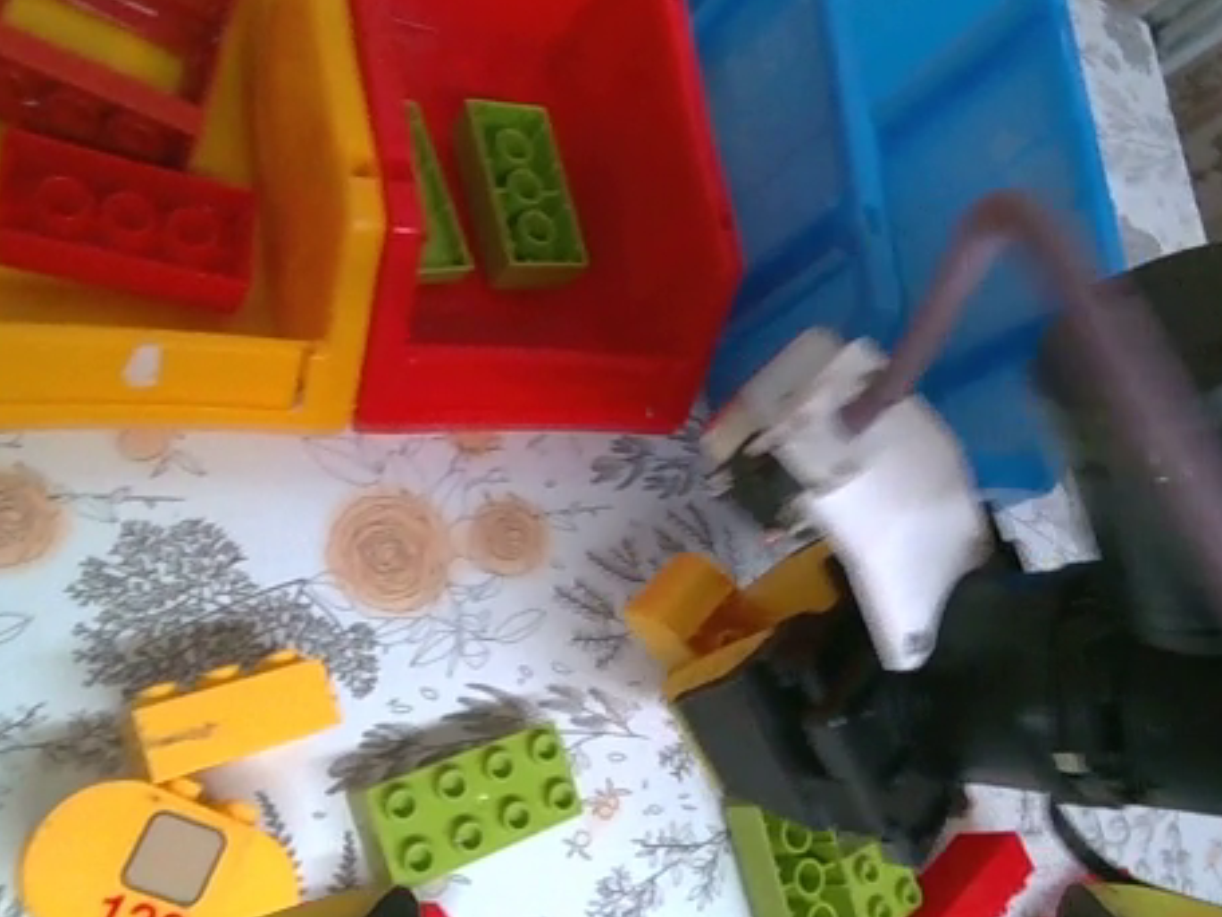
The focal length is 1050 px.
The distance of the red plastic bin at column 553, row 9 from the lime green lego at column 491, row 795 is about 29.1 cm.
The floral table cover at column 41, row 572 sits 27.9 cm from the camera.
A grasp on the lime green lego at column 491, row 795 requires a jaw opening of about 3.0 cm.
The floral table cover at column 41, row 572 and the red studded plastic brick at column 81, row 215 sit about 9.8 cm from each other.
